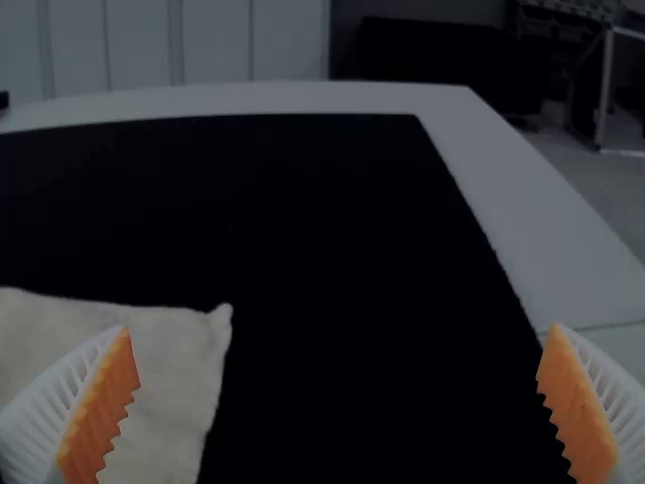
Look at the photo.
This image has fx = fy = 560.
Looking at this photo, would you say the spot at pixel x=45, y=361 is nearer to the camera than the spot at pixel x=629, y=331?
yes

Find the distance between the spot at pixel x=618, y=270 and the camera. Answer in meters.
0.52 m

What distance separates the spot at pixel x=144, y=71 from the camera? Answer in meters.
3.40 m

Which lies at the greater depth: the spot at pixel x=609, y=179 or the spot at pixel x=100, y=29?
the spot at pixel x=100, y=29

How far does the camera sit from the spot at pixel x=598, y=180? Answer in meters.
2.67 m

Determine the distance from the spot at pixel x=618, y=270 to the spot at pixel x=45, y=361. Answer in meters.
0.55 m

